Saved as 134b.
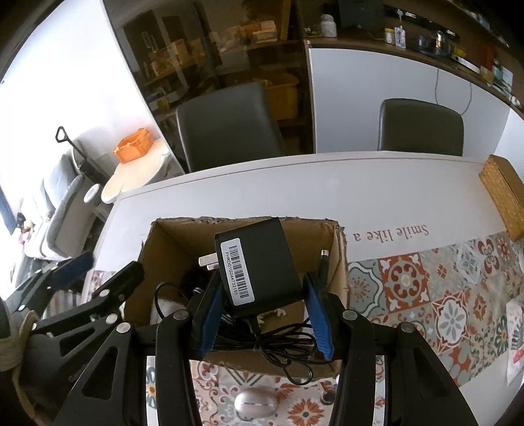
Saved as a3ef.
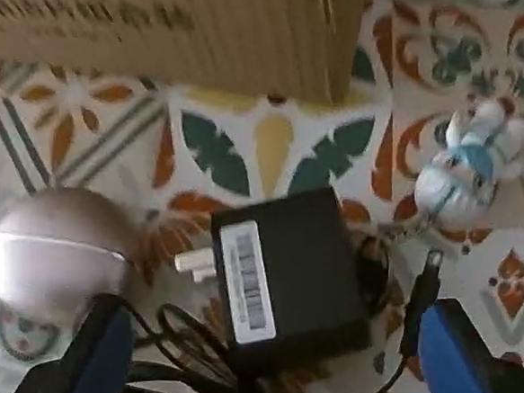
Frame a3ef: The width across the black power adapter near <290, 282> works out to 42mm.
